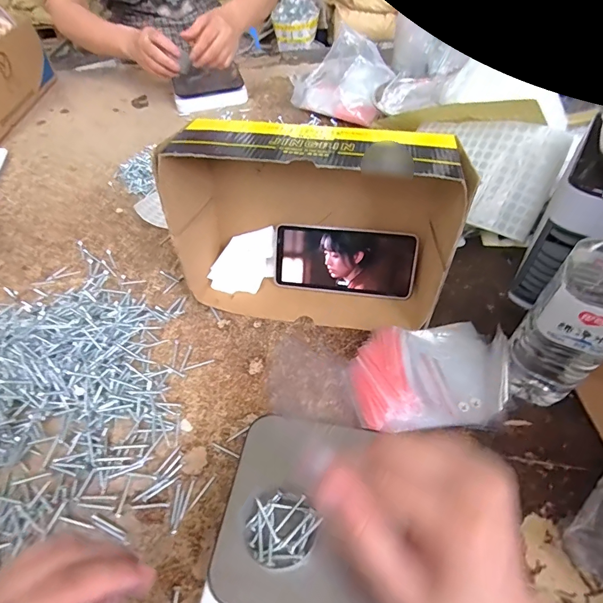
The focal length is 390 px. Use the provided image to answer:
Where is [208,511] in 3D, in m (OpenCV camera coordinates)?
(-0.080, 0.180, 0.334)

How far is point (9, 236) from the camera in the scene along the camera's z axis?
1.893 ft

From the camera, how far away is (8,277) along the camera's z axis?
1.705 ft

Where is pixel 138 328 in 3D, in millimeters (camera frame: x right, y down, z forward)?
(-187, 31, 447)

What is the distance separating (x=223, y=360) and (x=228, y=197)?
0.190 metres

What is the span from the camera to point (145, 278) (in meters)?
0.510

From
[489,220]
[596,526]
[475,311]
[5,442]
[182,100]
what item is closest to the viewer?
[596,526]

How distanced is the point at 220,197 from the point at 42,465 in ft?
1.064

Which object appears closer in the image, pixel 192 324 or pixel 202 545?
pixel 202 545

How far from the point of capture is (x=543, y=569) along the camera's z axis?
11.88 inches

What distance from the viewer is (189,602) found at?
294mm

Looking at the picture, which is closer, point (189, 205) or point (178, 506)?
point (178, 506)

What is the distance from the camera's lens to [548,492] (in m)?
0.335

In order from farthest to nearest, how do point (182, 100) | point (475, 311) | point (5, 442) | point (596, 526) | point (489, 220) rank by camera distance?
point (182, 100) > point (489, 220) > point (475, 311) > point (5, 442) > point (596, 526)

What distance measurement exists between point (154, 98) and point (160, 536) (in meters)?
0.868

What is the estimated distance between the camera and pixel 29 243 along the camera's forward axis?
1.855 feet

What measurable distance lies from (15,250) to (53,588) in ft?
1.691

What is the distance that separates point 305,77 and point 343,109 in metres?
0.114

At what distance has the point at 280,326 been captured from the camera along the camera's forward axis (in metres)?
0.453

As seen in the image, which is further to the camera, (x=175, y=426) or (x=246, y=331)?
(x=246, y=331)

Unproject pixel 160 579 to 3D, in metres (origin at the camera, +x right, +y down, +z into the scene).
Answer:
(-0.110, 0.217, 0.304)

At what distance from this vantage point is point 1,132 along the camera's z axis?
75.0 cm

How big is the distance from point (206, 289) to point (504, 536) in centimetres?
38.3
